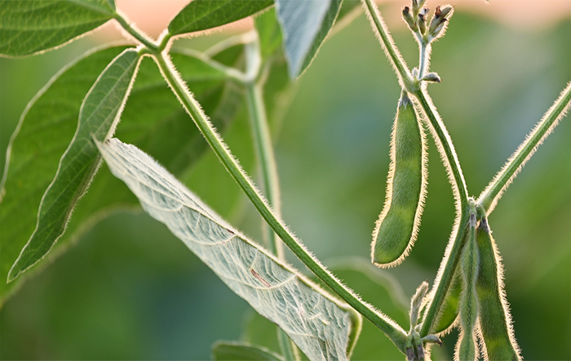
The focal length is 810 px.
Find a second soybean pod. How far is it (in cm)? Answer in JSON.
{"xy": [402, 189], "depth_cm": 21.7}
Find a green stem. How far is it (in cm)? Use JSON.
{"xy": [267, 212], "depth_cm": 21.8}
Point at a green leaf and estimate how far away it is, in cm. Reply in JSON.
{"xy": [80, 158], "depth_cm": 22.5}
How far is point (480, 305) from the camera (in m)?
0.209
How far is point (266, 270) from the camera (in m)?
0.208
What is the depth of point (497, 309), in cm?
21.0
